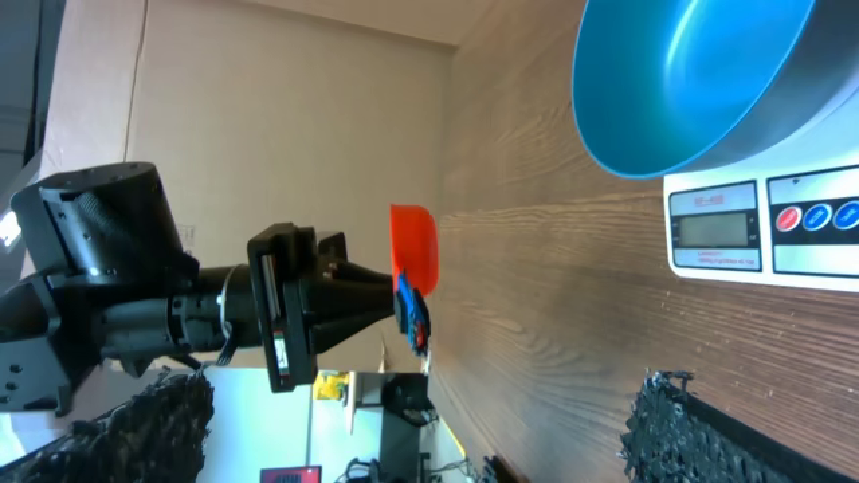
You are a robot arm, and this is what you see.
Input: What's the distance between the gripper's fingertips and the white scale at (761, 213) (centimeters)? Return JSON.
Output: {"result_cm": 26.3}
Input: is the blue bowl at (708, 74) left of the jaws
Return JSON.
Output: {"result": false}
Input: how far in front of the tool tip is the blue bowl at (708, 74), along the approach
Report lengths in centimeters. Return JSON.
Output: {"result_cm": 22.6}
